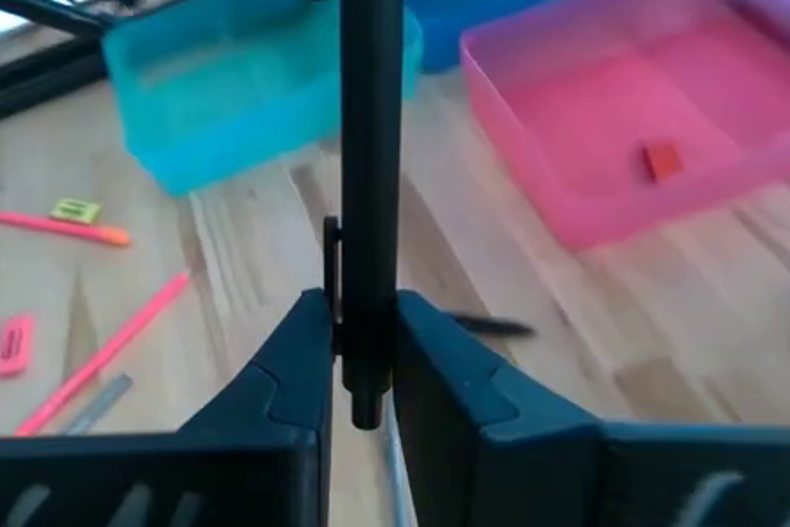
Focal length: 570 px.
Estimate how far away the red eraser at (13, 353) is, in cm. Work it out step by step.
Physical size ≈ 4.8 cm
Endpoints: (11, 375), (17, 315)
Size in pixels = √((17 - 11)² + (375 - 315)²) = 60 px
Distance from the camera = focal length · physical size / size in pixels = 570 · 4.8 / 60 = 45.6 cm
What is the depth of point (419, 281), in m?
0.404
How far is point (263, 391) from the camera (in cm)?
6.9
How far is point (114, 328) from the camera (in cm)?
43.1
